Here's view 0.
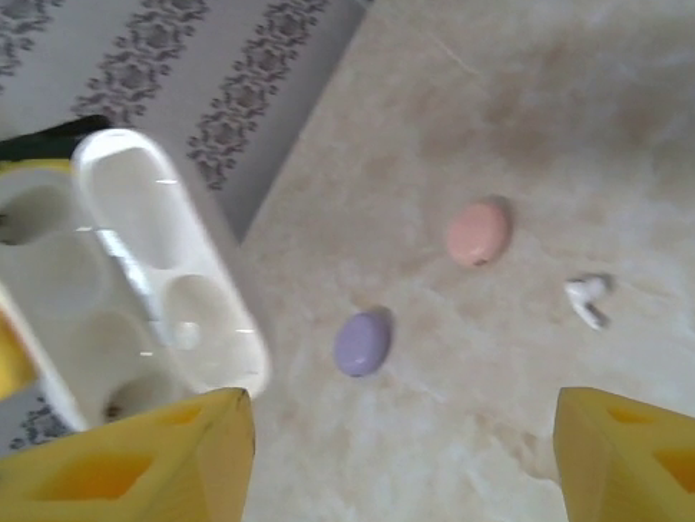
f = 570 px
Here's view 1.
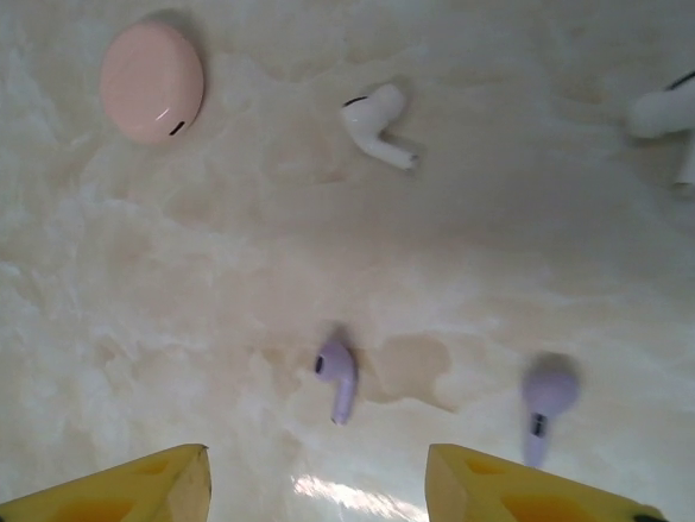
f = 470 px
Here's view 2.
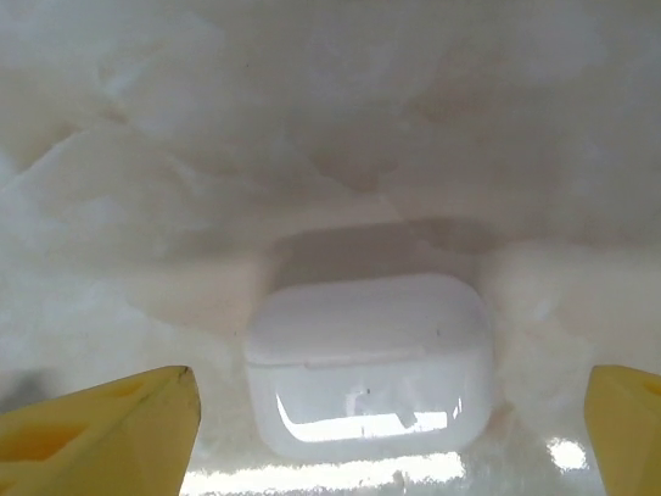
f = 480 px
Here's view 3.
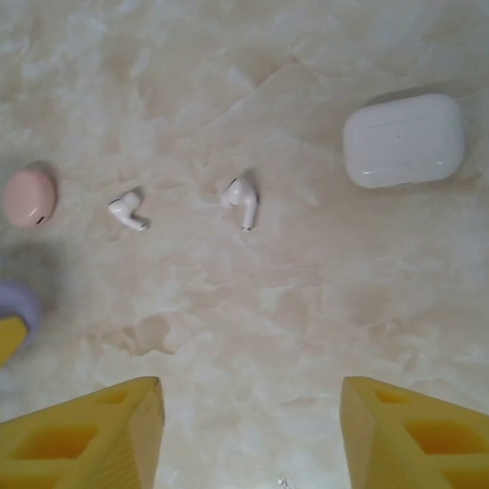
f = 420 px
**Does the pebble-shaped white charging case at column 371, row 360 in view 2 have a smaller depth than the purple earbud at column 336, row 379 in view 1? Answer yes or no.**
Yes

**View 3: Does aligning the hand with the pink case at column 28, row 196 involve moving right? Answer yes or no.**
No

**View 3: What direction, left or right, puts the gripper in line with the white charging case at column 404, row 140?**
right

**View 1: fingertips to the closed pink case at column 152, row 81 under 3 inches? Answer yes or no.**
No

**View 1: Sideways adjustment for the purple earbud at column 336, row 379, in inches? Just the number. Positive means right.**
0.3

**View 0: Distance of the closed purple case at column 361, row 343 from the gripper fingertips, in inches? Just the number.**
13.5

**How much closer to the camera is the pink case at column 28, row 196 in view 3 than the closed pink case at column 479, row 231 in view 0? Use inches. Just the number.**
2.7

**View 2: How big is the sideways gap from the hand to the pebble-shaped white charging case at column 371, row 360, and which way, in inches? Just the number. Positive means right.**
-0.2

